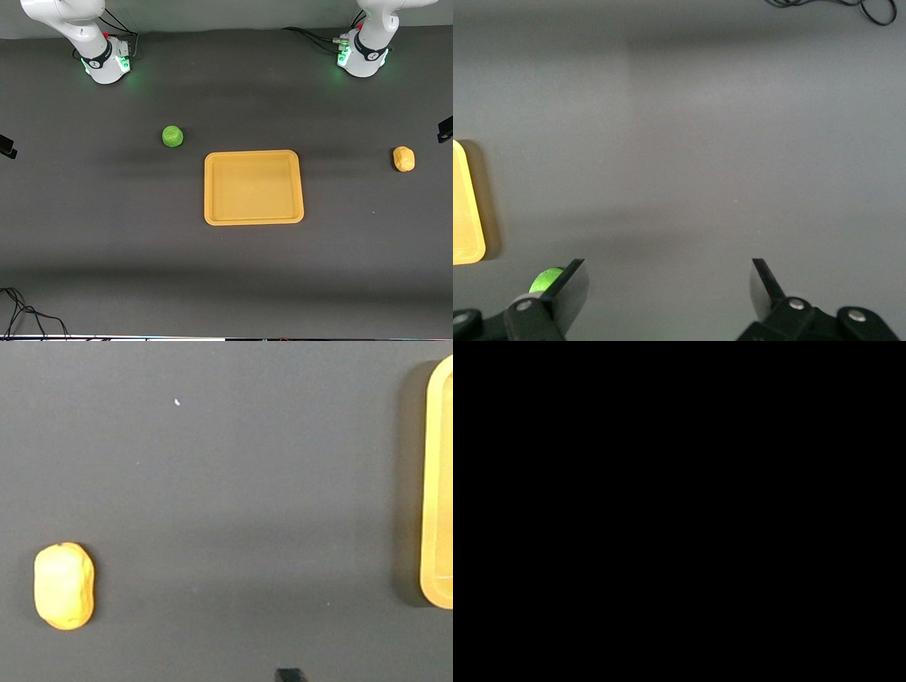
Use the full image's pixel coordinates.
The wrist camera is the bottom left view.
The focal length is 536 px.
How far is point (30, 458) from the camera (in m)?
0.553
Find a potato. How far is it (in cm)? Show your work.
Location: (63, 587)
Edges: (65, 543), (65, 630)
Size in pixels = 630 − 543 = 87 px
Actual size ≈ 8.9 cm
Depth = focal length × actual size / size in pixels = 536 × 8.9 / 87 = 54.8 cm
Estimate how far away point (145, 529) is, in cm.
56.7
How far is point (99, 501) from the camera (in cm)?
56.1
